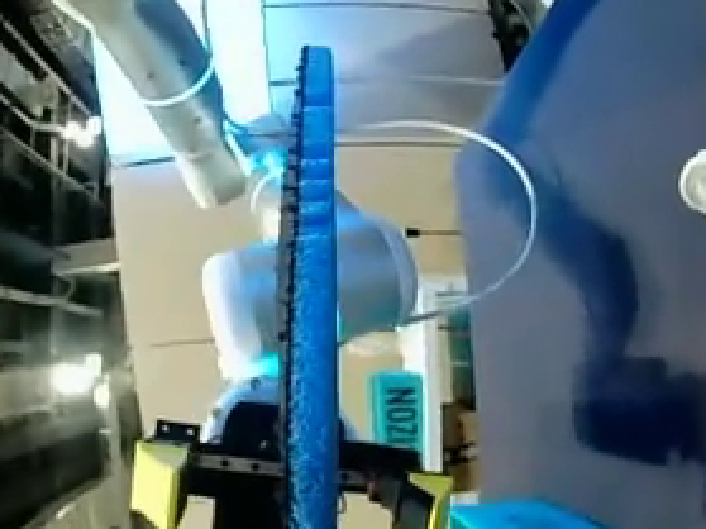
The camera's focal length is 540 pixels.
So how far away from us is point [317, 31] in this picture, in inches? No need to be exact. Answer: About 93 inches
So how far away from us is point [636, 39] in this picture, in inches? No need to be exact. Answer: About 17 inches
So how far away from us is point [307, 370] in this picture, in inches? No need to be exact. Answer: About 3 inches
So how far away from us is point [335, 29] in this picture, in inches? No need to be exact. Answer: About 94 inches
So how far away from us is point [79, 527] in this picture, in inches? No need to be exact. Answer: About 212 inches
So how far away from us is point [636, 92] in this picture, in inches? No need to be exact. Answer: About 18 inches
